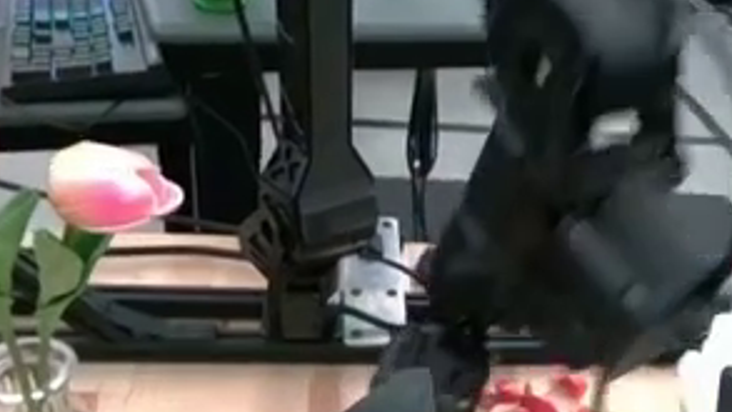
- Can you tell me which is farther away, point <610, 21> or point <318, 93>?
- Point <318, 93>.
- How far apart are point <121, 191> and point <218, 308> in real space, point to point, in millimetres?
- Approximately 394 mm.
- Range to point <218, 308>, in millimetres?
- Approximately 686 mm.
- How far is point <341, 280> from where the picture was taken, in millimetres?
- Approximately 702 mm.
- I want the one farther from the camera, point <375, 126> or point <553, 71>.
- Point <375, 126>.
- Quick one: depth of point <121, 191>, in millimetres?
- Approximately 303 mm.
